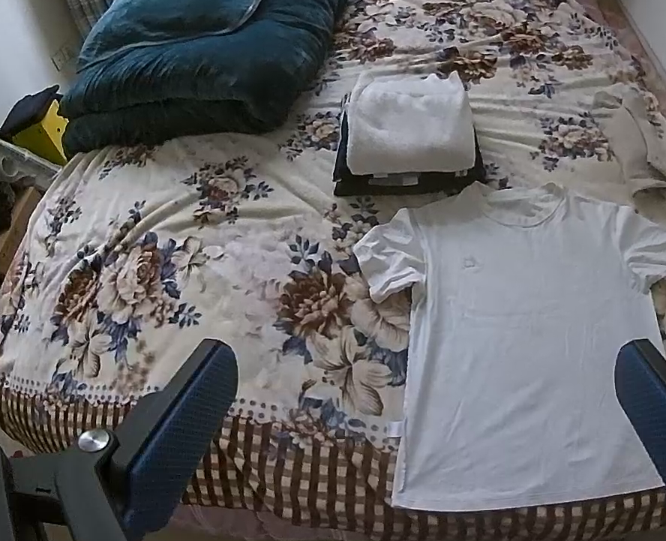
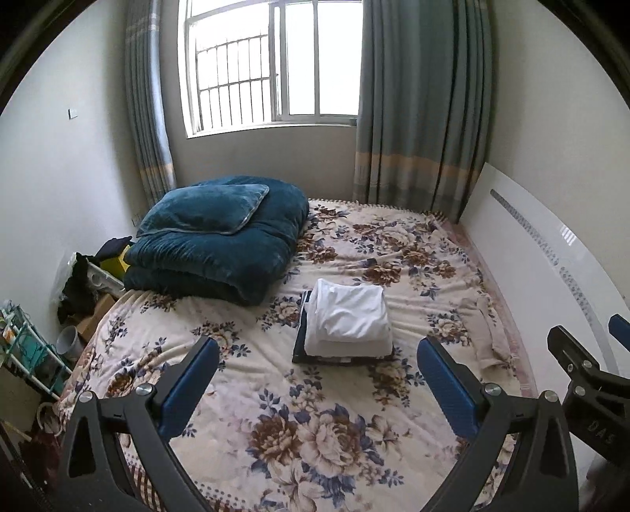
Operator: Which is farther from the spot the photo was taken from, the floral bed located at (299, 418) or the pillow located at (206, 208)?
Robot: the pillow
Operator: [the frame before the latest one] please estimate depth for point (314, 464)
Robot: 26.3 inches
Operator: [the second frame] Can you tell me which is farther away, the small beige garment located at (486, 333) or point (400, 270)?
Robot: point (400, 270)
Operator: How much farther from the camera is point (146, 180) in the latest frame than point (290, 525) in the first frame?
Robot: 37.2 inches
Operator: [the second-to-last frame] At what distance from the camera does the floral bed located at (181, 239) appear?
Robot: 37.5 inches
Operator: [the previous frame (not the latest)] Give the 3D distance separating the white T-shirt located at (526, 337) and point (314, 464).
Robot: 15.7 inches
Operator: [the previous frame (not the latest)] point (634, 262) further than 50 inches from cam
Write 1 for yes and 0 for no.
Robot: 0
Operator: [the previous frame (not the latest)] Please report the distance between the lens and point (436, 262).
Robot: 32.1 inches
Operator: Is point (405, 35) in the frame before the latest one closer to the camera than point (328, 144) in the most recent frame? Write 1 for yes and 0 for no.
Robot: 1
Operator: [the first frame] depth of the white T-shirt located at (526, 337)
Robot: 27.7 inches
